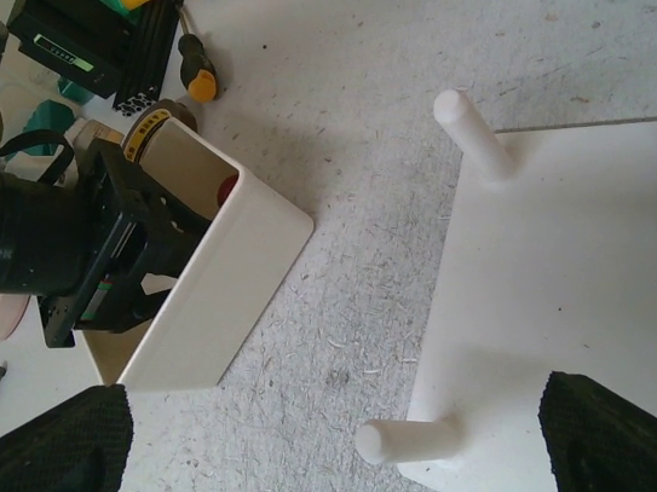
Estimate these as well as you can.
- How far away from the viewer does the surface at column 196, row 331 sit?
- 26.7 cm
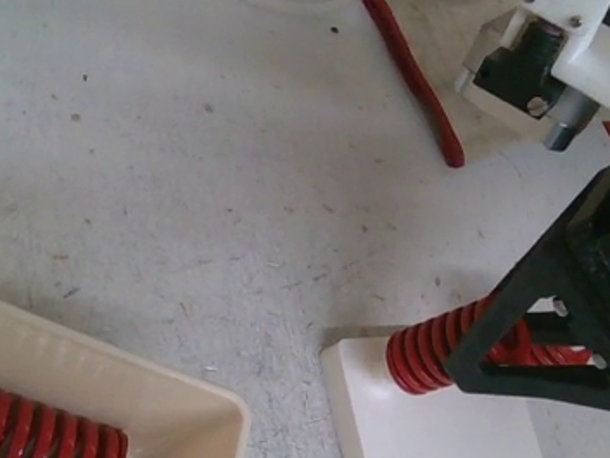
- How far away from the viewer does the surface at column 495, row 159 sit?
- 47.2 cm
